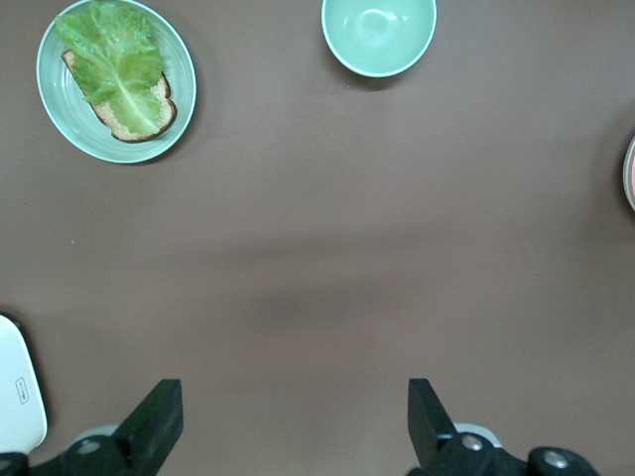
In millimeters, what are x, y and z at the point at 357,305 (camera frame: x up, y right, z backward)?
(-95, 55, -575)

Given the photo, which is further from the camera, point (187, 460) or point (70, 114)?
point (187, 460)

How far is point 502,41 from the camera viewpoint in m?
0.504

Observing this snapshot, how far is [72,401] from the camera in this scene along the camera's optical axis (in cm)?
60.2

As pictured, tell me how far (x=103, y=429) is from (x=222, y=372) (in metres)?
0.222

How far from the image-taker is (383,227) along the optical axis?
55.2cm

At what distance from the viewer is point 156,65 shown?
48.4 cm

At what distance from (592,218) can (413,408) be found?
21.89 inches

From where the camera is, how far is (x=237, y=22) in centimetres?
49.6

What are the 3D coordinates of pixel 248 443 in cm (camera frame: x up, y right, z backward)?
(-32.8, -11.7, -62.1)

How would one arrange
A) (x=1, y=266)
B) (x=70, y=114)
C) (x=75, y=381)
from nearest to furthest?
(x=70, y=114) → (x=1, y=266) → (x=75, y=381)

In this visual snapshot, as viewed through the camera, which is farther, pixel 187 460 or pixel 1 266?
pixel 187 460

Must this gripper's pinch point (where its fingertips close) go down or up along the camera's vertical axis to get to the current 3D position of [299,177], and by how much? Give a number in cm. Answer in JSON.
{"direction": "up", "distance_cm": 15.3}

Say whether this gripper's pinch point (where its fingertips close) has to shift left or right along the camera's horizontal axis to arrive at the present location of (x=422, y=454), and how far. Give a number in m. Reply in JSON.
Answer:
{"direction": "right", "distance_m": 0.044}

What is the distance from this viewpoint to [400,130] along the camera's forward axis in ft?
1.725

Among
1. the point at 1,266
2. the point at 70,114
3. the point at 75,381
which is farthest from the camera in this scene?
the point at 75,381

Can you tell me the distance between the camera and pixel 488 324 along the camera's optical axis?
58.5cm

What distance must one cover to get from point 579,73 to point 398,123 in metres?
0.252

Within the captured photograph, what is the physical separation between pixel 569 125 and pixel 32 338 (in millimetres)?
843

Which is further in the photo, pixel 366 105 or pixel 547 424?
pixel 547 424

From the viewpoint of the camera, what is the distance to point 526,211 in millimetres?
551

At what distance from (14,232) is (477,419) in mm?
760

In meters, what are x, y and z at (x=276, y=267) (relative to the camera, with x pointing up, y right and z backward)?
(-0.037, -0.064, -0.561)

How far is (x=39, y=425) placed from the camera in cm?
57.7

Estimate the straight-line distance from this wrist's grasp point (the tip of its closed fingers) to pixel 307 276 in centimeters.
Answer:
40.0

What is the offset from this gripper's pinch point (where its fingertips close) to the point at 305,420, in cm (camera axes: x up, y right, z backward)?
(-22.4, -1.5, -44.9)

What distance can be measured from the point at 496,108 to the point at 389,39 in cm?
17.4
